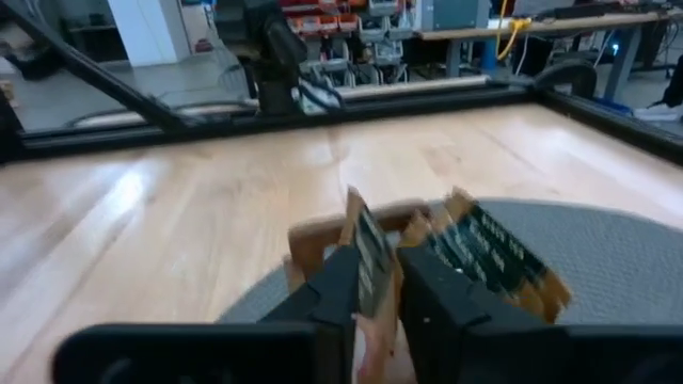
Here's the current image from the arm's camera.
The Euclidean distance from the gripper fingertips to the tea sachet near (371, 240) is 1.9 centimetres.
